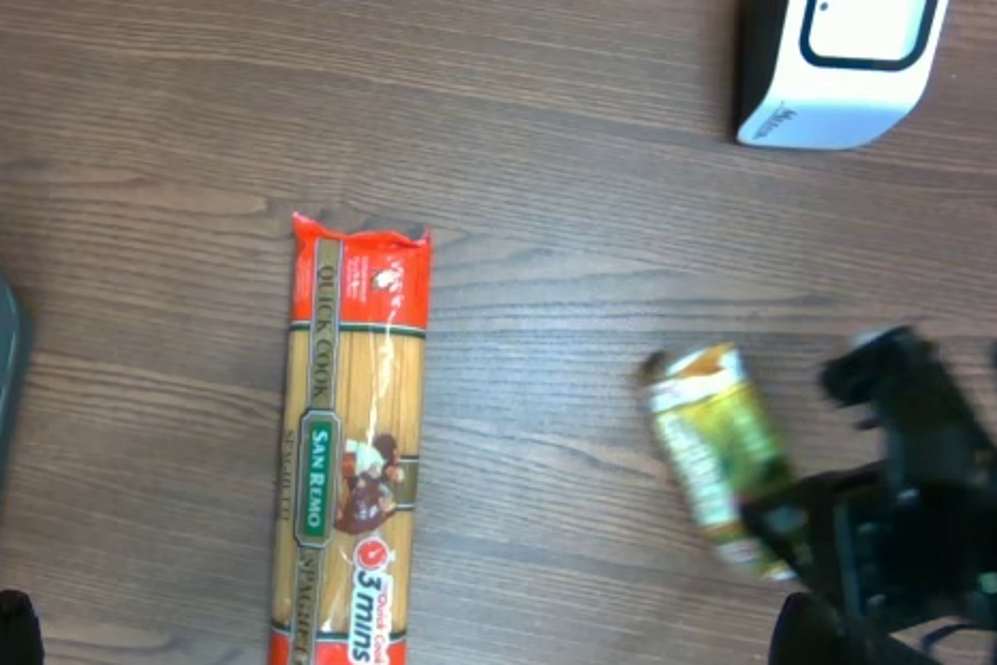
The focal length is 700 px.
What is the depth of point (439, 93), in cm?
45.3
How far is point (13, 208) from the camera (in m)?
0.444
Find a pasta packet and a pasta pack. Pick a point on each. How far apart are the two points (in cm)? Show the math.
Pasta packet: pixel (713, 426), depth ≈ 41.0 cm
Pasta pack: pixel (360, 296), depth ≈ 40.9 cm
Offset across the image ≈ 22.3 cm
Depth offset = 41.0 − 40.9 = 0.1 cm
Distance = √(offset across the image² + depth offset²) = √(22.3² + 0.1²) = 22.3 cm
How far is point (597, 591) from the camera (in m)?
0.441
